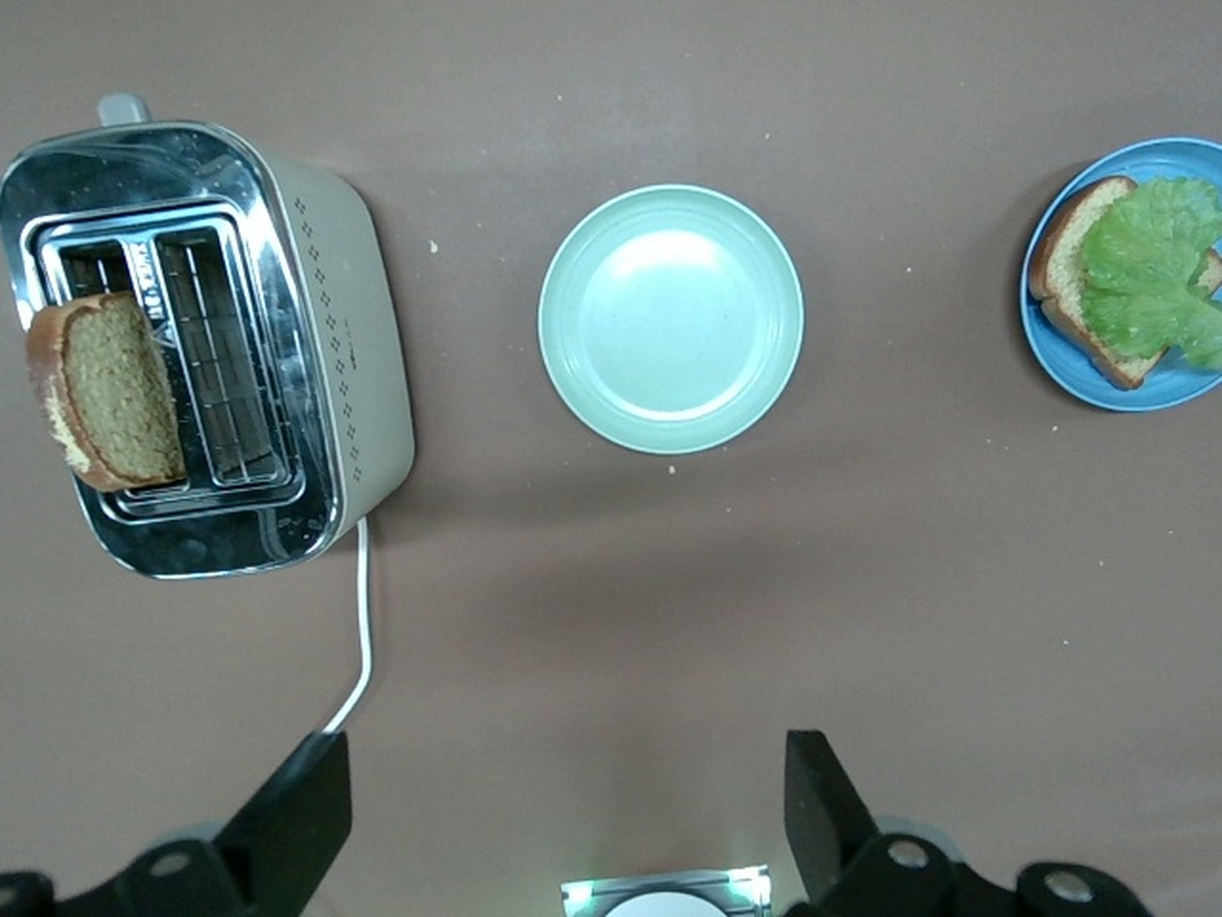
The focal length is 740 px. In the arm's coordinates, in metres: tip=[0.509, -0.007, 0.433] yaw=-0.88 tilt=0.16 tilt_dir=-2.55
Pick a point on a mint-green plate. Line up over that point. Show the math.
Mint-green plate: pixel (673, 316)
Going straight down, the gripper lands at: (613, 409)
Offset right in the image ≈ 0.048 m
Offset up in the image ≈ 0.071 m
Image right, in the arm's axes = (cos(yaw), sin(yaw)) = (cos(-0.88), sin(-0.88)) = (0.637, -0.771)
Image up, in the arm's axes = (-sin(yaw), cos(yaw)) = (0.771, 0.637)
Move = offset right * image right + offset up * image up = 0.048 * (0.637, -0.771) + 0.071 * (0.771, 0.637) = (0.085, 0.008) m
Goal = tip + move = (0.509, -0.007) + (0.085, 0.008) = (0.594, 0.001) m
Length of the move = sqrt(0.085^2 + 0.008^2) = 0.085 m
Lined up before moving (within 0.02 m)? 0.085 >= 0.02, so no
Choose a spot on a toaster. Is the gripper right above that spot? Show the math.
Toaster: pixel (342, 342)
Going straight down, the gripper lands at: (613, 409)
Offset right in the image ≈ -0.160 m
Offset up in the image ≈ 0.066 m
Image right, in the arm's axes = (cos(yaw), sin(yaw)) = (cos(-0.88), sin(-0.88)) = (0.637, -0.771)
Image up, in the arm's axes = (-sin(yaw), cos(yaw)) = (0.771, 0.637)
Move = offset right * image right + offset up * image up = -0.160 * (0.637, -0.771) + 0.066 * (0.771, 0.637) = (-0.051, 0.165) m
Goal = tip + move = (0.509, -0.007) + (-0.051, 0.165) = (0.458, 0.158) m
Length of the move = sqrt((-0.051)^2 + 0.165^2) = 0.173 m
Lined up (within 0.02 m)? 0.173 >= 0.02, so no
